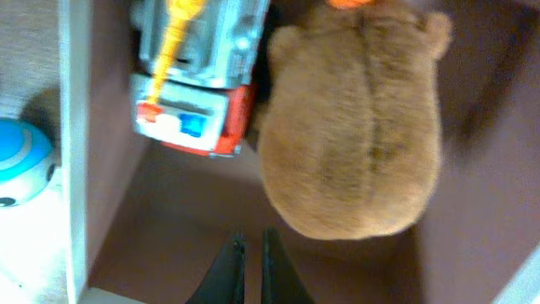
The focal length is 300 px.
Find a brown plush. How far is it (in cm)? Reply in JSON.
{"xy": [347, 117], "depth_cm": 10.9}
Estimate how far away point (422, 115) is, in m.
0.10
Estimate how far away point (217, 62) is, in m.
0.12
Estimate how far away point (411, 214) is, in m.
0.11
